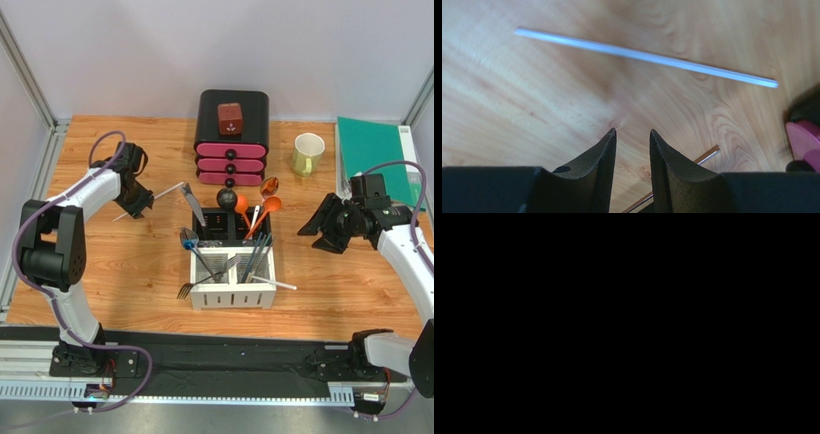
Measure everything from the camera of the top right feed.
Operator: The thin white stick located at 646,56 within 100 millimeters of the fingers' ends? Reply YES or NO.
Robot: YES
